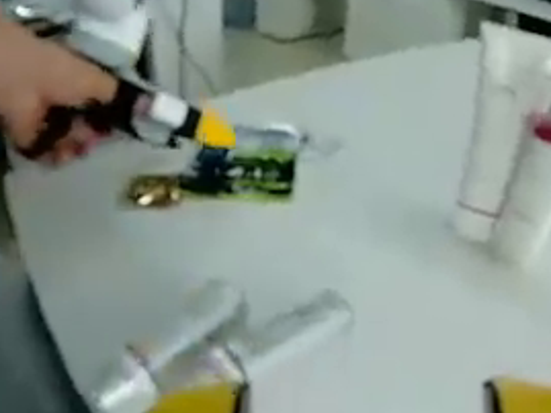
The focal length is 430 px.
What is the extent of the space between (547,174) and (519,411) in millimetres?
237

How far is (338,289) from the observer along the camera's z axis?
31.1 centimetres

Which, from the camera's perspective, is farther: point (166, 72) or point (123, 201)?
point (166, 72)

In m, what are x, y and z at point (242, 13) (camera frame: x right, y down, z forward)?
(-0.413, -2.002, 4.174)

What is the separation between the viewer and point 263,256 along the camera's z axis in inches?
13.56

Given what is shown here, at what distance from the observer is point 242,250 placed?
0.351m

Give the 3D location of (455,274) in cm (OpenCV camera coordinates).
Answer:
(14.1, 5.6, 31.5)

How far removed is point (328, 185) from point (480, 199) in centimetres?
15.6

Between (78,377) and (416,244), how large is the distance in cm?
28.3

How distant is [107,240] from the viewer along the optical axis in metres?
0.366

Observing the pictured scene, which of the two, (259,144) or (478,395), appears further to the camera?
(259,144)

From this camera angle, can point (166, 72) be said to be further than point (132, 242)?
Yes

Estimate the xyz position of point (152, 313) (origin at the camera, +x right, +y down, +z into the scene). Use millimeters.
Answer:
(-91, 77, 297)

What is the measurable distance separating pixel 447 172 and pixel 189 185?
276 millimetres

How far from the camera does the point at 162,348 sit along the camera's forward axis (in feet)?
0.786

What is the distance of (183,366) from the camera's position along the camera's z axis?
0.788ft

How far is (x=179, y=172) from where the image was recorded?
0.456 m

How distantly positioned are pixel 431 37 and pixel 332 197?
2.568 m

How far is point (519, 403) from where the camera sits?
8.5cm

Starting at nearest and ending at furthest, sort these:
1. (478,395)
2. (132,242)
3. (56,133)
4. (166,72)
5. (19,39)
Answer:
1. (478,395)
2. (19,39)
3. (56,133)
4. (132,242)
5. (166,72)

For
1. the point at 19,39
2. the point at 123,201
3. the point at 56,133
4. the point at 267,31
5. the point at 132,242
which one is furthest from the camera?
the point at 267,31

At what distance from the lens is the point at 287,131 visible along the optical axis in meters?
0.527

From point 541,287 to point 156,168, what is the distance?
0.399 metres
